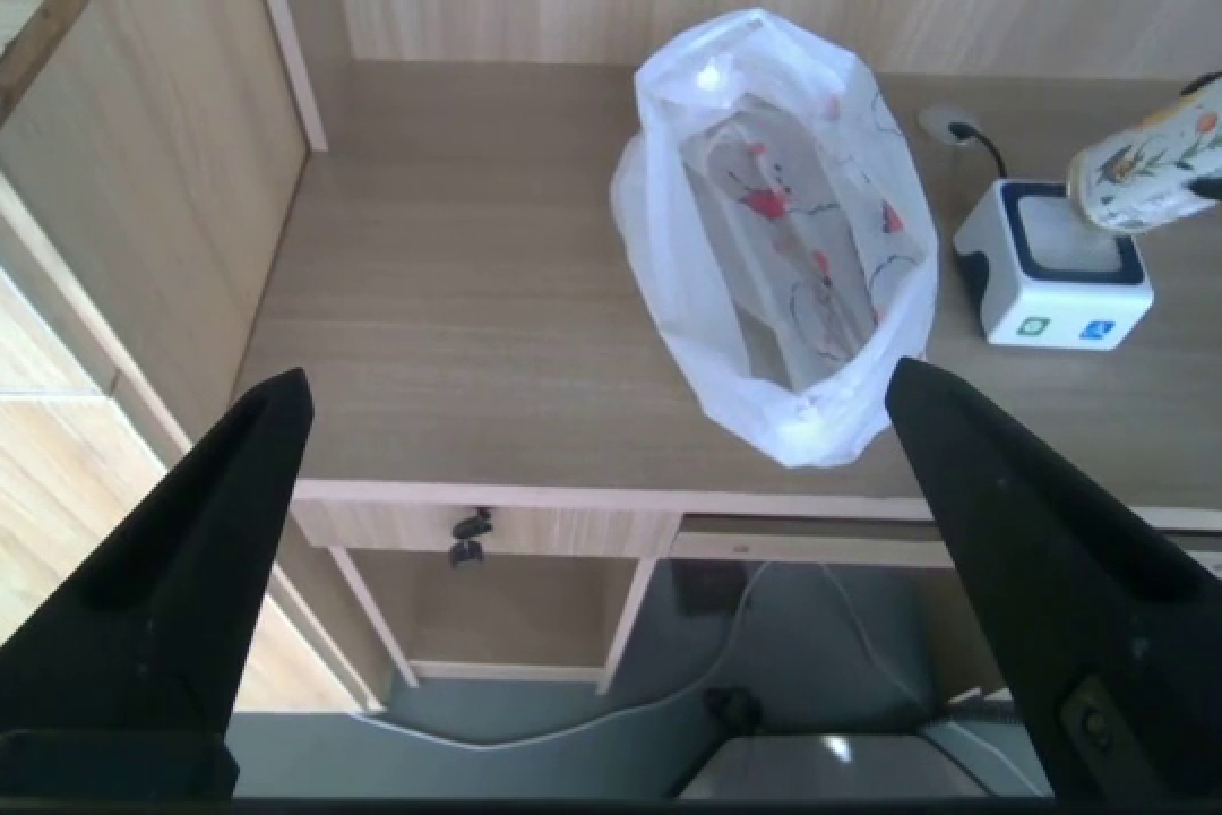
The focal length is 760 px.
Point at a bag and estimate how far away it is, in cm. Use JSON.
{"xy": [770, 211], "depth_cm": 60.2}
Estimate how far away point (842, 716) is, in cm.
107.1
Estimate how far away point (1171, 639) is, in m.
0.07
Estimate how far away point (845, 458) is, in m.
0.46
